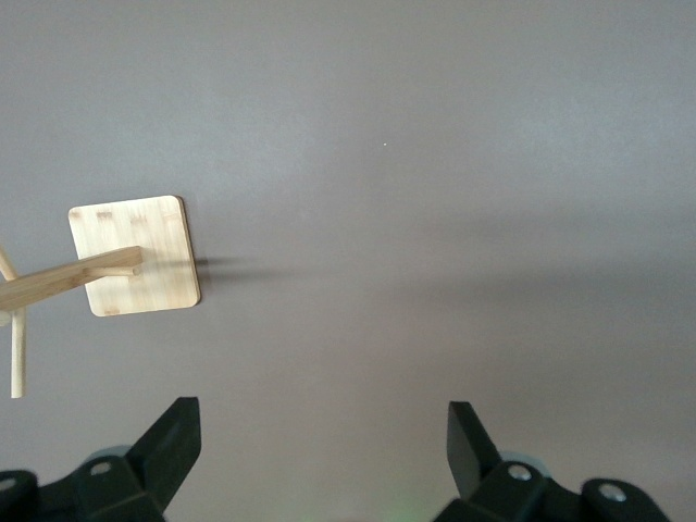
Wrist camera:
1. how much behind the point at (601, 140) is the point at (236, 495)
Roughly 4 inches farther from the camera.
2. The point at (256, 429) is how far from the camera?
Close to 26 inches.
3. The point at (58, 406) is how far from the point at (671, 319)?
About 37 inches, straight-line.
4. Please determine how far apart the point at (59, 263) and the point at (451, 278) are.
~22 inches
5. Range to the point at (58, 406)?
Depth: 26 inches.
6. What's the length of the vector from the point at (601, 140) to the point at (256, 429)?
26 inches or so.
